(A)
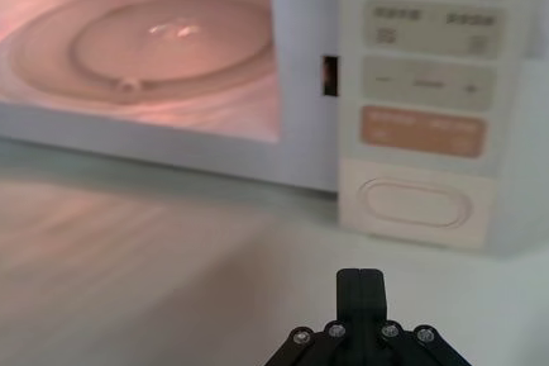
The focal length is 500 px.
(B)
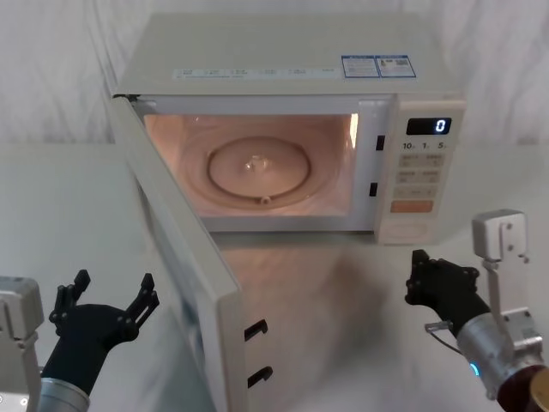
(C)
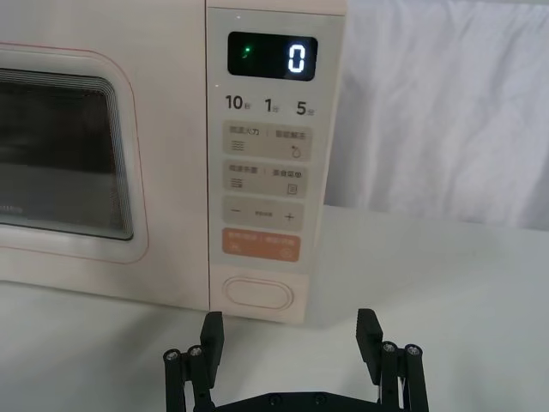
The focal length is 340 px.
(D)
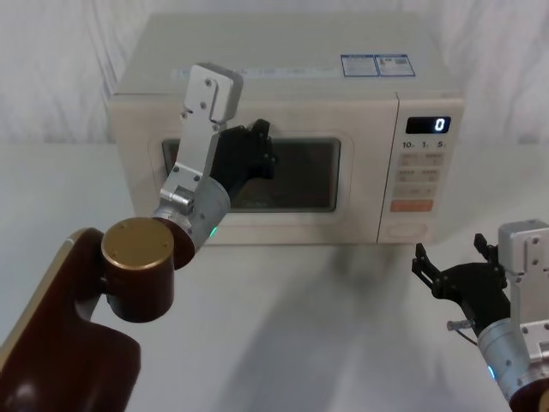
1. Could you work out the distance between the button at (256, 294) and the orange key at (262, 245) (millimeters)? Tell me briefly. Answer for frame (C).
Around 48 millimetres.
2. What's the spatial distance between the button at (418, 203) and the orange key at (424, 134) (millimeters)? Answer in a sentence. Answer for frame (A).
I get 44 millimetres.
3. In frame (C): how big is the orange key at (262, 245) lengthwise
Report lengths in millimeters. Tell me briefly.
Probably 59 millimetres.
